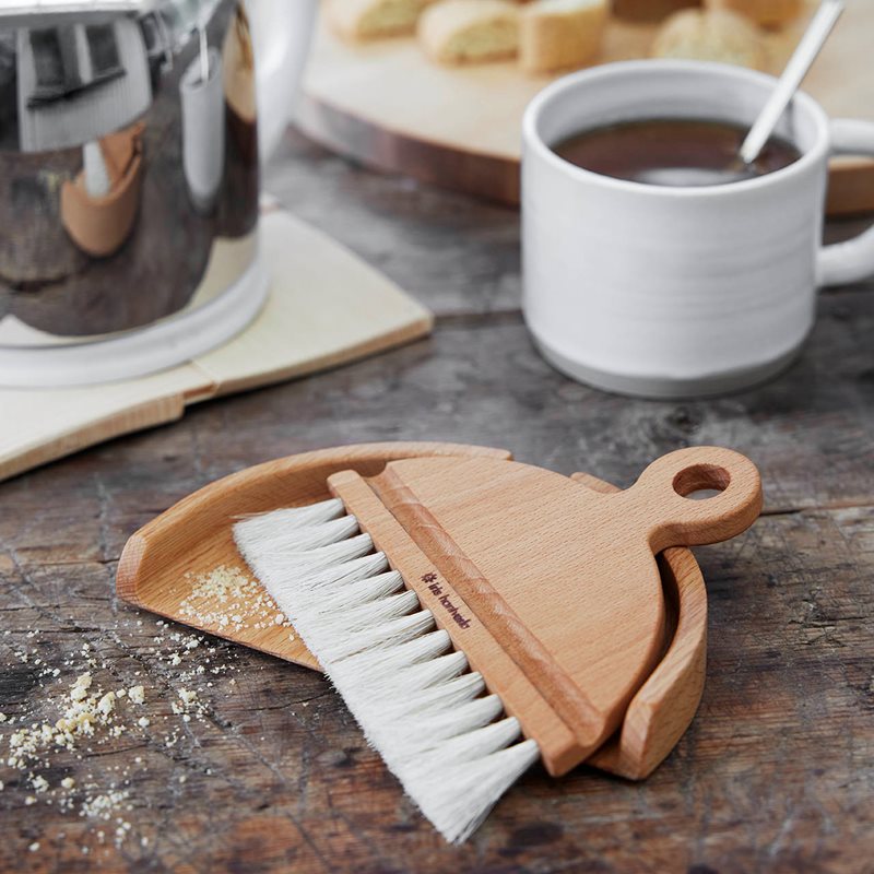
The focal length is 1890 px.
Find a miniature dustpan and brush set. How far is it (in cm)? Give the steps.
Location: (472, 601)
Endpoints: (127, 553), (704, 636)
Size in pixels = √((704 - 127)² + (636 - 553)²) = 583 px
True size ≈ 14.1 cm
Depth = focal length × true size / size in pixels = 1890 × 14.1 / 583 = 45.7 cm
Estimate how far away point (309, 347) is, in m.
0.584
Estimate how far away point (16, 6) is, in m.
0.497
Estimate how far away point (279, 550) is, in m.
0.479
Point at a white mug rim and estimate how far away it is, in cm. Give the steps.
Location: (669, 190)
Endpoints: (522, 118), (828, 138)
Size in pixels = √((828 - 522)² + (138 - 118)²) = 307 px
True size ≈ 8.9 cm
Depth = focal length × true size / size in pixels = 1890 × 8.9 / 307 = 54.8 cm
